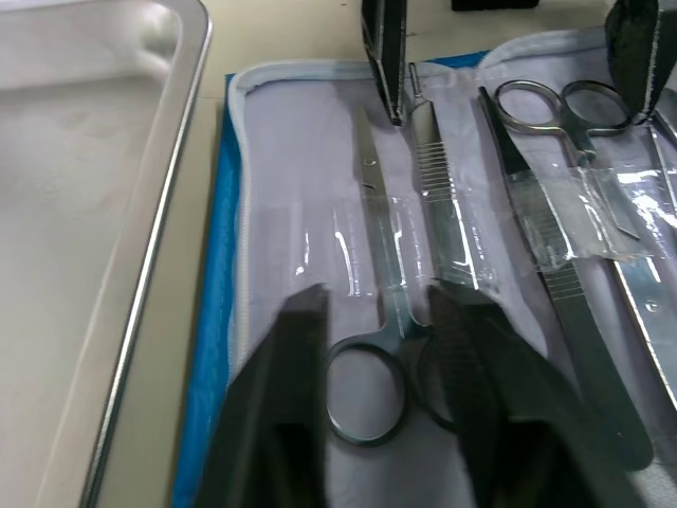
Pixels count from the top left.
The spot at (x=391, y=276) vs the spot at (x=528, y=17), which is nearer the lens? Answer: spot at (x=391, y=276)
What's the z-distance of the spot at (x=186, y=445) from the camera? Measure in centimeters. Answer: 9.4
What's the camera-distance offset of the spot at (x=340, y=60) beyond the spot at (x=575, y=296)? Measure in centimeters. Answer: 5.5
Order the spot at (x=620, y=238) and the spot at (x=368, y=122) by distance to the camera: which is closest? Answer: spot at (x=620, y=238)
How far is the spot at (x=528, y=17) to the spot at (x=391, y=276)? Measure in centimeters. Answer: 14.2
